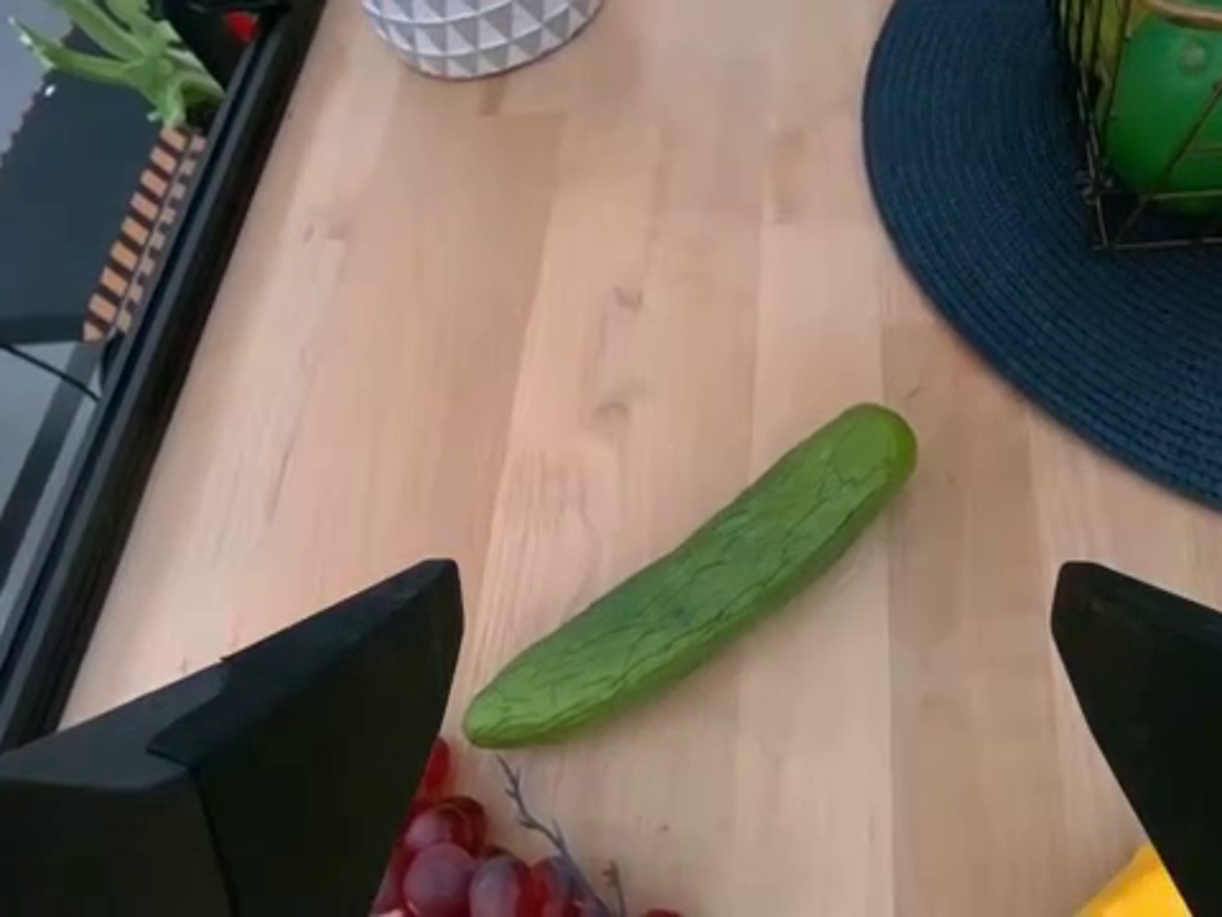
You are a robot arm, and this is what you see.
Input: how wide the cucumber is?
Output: 0.032 metres
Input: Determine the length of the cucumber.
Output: 0.158 metres
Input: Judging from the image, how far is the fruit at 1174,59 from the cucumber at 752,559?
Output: 0.187 metres
